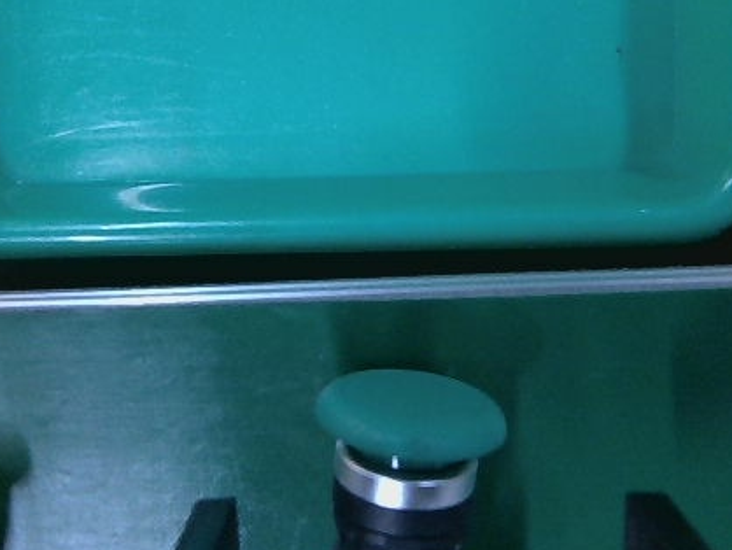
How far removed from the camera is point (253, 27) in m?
0.244

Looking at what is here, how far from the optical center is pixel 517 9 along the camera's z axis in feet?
0.782

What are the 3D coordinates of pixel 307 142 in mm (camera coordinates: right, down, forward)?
(-18, -41, 248)

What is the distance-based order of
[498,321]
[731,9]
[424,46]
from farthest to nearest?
[424,46] > [731,9] > [498,321]

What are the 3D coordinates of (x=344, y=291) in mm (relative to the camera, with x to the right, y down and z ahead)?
(-5, 4, 187)

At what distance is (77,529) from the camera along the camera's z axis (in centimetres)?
19.9

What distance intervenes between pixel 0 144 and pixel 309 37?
4.02 inches

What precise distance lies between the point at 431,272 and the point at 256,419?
71 mm

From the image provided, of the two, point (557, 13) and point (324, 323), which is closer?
point (324, 323)

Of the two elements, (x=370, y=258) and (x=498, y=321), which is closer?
(x=498, y=321)

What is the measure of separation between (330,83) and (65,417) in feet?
0.396

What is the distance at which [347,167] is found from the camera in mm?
248

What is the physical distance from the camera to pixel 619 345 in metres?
0.182

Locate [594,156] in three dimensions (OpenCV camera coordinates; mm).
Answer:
(68, -35, 243)

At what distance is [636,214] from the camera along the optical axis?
0.222 meters

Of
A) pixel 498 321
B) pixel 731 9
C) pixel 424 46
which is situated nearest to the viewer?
pixel 498 321

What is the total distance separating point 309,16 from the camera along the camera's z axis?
0.796 feet

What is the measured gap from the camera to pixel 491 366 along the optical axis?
0.185 metres

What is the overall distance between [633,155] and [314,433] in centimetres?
12.7

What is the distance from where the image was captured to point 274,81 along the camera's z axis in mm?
246

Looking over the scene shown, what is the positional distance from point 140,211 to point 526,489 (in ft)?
0.434

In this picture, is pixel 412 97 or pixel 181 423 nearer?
pixel 181 423

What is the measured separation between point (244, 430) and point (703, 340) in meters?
0.106
